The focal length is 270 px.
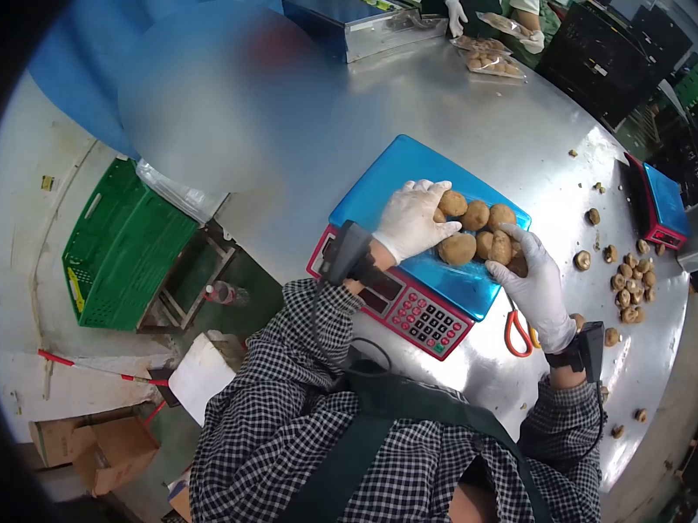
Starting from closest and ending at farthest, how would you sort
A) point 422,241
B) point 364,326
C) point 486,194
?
point 422,241, point 486,194, point 364,326

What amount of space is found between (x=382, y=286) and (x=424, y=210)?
0.527 feet

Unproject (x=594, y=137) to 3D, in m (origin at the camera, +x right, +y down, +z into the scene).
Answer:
(0.789, -0.425, 0.527)

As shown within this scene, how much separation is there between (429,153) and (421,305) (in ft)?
0.884

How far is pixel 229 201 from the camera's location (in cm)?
58.0

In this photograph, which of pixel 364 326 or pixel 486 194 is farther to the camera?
pixel 364 326

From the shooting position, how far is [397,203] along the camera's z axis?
1.126 ft

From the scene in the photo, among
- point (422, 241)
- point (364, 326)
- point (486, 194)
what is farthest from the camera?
point (364, 326)

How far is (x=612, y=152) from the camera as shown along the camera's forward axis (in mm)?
506

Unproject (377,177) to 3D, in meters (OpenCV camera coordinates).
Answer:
(0.046, -0.142, 0.436)

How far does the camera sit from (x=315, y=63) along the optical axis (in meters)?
0.643

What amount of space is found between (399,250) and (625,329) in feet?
2.268

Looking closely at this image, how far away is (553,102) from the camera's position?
0.567 m

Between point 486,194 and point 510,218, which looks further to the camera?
point 486,194

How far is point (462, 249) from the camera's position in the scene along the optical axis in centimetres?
36.0

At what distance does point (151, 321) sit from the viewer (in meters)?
1.313

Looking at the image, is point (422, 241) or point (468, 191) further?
point (468, 191)

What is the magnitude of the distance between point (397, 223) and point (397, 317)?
18.7cm

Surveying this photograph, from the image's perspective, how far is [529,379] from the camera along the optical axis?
0.416 metres

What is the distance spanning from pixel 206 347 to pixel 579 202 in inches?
42.05

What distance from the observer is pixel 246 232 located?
624mm

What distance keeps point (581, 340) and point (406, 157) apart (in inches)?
15.55

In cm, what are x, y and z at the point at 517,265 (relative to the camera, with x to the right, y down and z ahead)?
(20.2, 0.5, 27.7)
